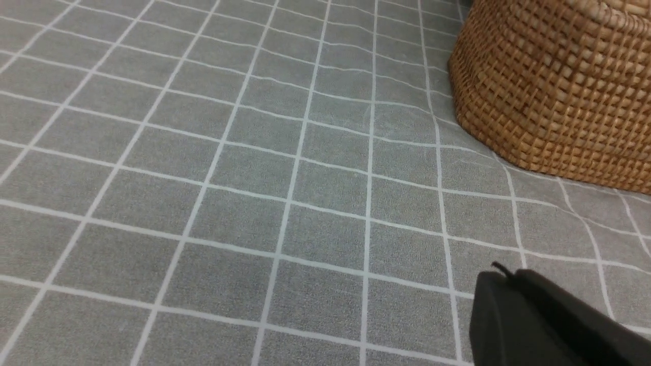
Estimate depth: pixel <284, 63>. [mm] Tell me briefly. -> 397 millimeters from the camera.
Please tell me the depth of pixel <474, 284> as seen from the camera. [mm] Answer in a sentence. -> That's 272 millimeters.
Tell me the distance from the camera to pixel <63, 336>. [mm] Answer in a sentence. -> It's about 205 millimeters away.
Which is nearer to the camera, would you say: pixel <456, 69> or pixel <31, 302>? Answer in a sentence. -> It's pixel <31, 302>.
